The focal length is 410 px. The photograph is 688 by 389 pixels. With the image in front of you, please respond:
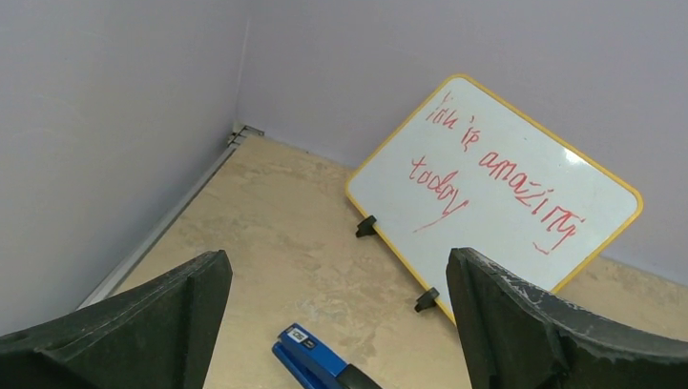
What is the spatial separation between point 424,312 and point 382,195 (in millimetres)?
191

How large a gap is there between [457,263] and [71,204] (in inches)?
15.63

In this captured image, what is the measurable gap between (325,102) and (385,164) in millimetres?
182

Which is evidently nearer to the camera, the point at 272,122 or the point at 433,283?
the point at 433,283

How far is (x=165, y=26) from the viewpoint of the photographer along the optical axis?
455 millimetres

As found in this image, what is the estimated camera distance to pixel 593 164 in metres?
0.52

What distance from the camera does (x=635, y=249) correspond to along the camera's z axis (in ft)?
2.63

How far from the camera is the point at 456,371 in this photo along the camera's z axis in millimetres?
509

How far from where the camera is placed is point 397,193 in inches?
25.39

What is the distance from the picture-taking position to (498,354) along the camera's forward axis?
0.10 metres

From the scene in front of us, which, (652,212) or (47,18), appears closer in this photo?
(47,18)

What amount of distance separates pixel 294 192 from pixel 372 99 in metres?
0.22

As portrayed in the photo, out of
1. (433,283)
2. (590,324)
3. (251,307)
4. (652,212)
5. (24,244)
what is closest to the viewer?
(590,324)

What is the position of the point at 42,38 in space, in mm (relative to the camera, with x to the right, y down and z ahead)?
(-219, -113, 303)

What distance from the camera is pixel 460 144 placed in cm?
61.8

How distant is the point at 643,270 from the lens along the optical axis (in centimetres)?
80.4

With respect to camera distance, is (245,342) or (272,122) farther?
(272,122)

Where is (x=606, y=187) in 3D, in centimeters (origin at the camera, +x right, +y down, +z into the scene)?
(33.0, -0.9, 49.7)

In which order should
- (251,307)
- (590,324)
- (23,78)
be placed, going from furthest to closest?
(251,307), (23,78), (590,324)

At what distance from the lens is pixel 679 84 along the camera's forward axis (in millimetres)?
619

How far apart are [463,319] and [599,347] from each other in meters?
0.08

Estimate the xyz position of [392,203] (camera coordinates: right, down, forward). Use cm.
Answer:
(7.7, 1.4, 64.2)

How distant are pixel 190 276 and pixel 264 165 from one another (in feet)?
2.05
